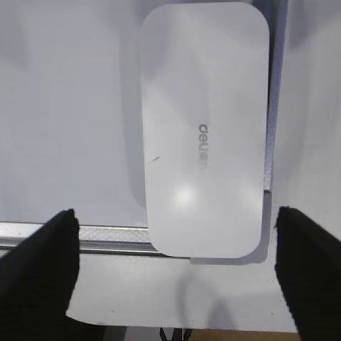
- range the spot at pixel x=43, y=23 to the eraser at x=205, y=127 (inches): 4
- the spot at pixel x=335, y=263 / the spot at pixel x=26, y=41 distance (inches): 8
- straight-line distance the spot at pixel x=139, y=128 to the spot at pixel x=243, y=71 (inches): 3
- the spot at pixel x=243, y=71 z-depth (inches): 7
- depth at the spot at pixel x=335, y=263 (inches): 3
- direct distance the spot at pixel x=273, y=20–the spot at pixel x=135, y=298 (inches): 8
